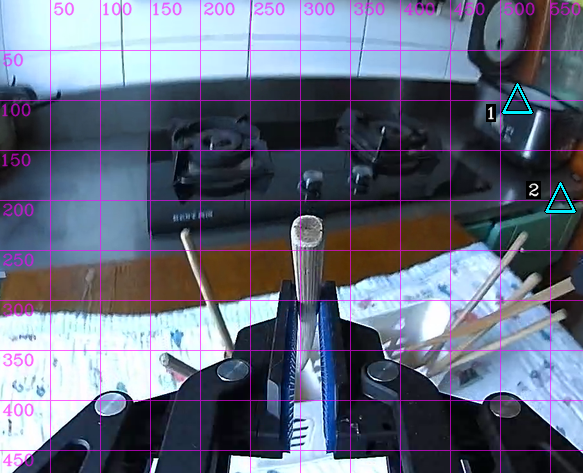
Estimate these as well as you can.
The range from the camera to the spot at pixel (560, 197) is 874mm.
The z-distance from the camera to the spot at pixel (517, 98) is 854mm.
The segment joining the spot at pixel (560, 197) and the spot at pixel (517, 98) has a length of 290mm.
